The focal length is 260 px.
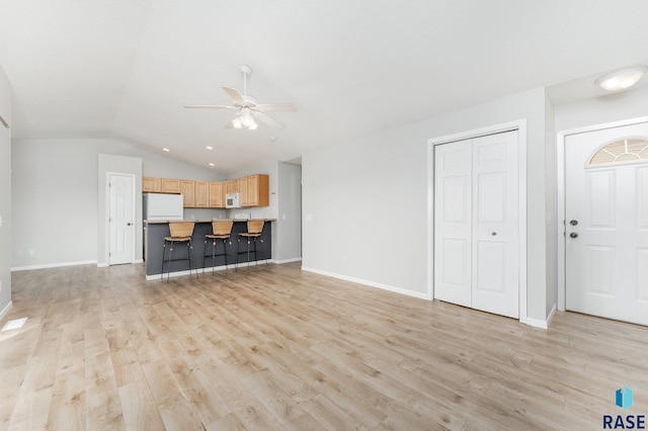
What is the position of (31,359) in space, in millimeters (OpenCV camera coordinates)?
(-2431, 1201, 2125)

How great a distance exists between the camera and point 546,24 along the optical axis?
79.5 inches

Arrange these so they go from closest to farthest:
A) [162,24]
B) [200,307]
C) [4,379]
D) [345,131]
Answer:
[4,379] < [162,24] < [200,307] < [345,131]

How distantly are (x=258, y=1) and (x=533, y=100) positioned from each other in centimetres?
295

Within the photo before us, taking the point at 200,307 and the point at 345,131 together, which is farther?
the point at 345,131

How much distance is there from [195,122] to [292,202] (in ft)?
9.27

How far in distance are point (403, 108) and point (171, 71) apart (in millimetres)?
3168

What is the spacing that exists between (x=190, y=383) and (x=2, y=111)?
3875 millimetres

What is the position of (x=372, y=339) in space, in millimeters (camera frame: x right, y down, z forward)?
(465, 1198, 2467)

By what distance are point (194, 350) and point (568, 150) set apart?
471 centimetres

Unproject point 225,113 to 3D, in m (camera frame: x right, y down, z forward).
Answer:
(-1.75, -1.81, 4.54)

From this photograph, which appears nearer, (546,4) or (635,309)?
(546,4)

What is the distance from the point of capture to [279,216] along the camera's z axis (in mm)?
6516

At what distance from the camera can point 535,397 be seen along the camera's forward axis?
1.68 m

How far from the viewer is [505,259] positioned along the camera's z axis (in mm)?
3006

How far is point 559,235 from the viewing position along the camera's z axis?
126 inches

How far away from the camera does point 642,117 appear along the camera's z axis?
270 cm

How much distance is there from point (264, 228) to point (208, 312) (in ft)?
11.1

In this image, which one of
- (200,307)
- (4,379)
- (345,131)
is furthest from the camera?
(345,131)

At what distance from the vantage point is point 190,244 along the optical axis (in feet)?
17.1

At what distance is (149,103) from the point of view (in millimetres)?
4512

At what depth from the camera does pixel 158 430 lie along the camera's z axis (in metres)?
1.41
